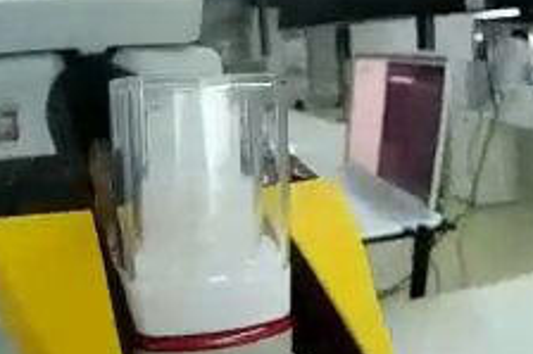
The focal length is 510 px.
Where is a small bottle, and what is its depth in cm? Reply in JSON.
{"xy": [203, 162], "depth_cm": 7.0}
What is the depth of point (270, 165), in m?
0.073
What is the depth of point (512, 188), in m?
3.318
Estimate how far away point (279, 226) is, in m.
0.076
